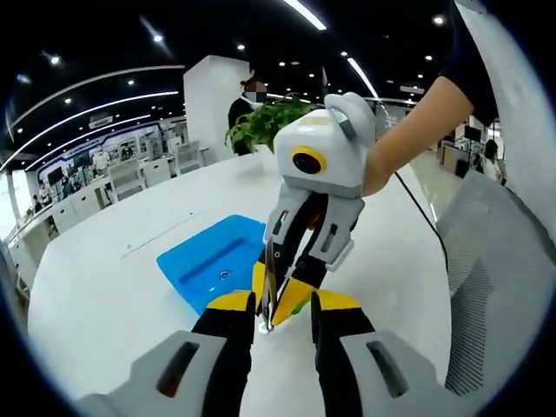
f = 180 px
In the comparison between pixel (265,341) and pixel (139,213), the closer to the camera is pixel (265,341).
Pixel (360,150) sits 5.1 in from the camera.
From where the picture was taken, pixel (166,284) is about 9.2 in away.
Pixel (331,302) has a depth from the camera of 3.6 in.
